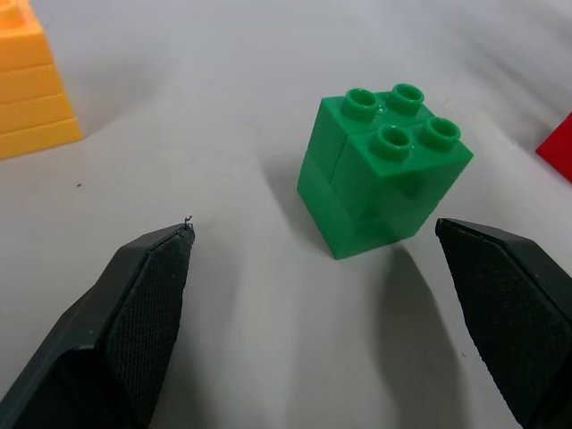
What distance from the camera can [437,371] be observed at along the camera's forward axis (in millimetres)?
89

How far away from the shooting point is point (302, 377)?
3.29 inches

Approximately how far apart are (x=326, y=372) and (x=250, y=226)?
48mm

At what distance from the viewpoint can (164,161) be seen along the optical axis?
0.121 metres

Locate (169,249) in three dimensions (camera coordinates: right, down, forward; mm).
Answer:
(-27, 8, 82)

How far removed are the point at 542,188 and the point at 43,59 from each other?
0.186 metres

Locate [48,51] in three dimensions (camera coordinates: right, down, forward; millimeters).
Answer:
(-66, -46, 97)

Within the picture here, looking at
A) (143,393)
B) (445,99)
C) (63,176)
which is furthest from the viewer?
(445,99)

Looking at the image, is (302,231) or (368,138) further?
(302,231)

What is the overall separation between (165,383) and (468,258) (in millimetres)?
78

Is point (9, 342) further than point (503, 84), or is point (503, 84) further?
point (503, 84)

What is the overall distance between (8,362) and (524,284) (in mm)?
105

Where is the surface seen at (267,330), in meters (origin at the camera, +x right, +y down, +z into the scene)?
(-0.005, 0.029, 0.090)

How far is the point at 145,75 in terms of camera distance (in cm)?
15.1

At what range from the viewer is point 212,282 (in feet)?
0.312

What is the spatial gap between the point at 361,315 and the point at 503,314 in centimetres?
3.6

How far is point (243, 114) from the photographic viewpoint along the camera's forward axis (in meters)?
0.145

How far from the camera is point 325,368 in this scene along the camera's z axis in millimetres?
86

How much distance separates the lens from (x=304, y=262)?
4.14 inches

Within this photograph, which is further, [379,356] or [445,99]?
[445,99]

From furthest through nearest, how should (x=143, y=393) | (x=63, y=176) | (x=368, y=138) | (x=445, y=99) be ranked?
(x=445, y=99) > (x=63, y=176) > (x=368, y=138) > (x=143, y=393)

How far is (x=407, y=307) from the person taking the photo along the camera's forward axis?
10.0cm

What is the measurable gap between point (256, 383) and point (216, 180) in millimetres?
66
